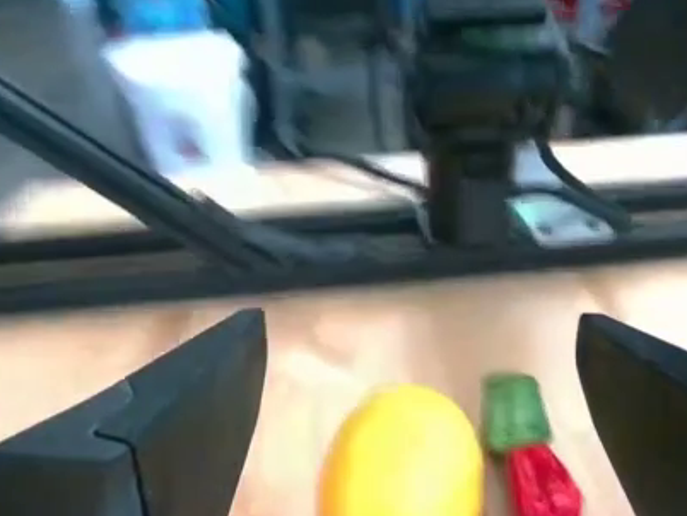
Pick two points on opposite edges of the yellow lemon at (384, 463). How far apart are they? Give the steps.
Physical span ≈ 5.1 cm
Edges: (325, 463), (481, 463)
Apparent span = 481 - 325 = 156 px
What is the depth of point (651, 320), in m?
0.303
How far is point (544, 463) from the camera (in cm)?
20.5
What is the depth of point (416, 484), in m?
0.166
